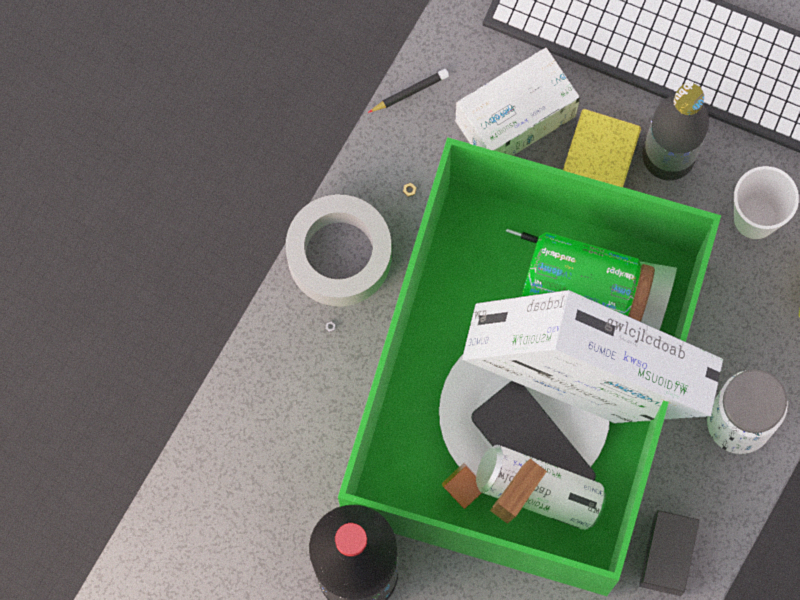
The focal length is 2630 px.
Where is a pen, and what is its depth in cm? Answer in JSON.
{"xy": [411, 90], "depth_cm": 295.7}
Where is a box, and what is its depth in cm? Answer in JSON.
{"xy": [592, 357], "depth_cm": 265.4}
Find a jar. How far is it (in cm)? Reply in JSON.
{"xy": [747, 411], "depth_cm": 274.5}
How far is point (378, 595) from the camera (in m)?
2.73
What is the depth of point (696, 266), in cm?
285.3
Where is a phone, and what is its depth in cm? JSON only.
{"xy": [527, 430], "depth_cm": 284.7}
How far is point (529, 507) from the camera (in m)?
2.79
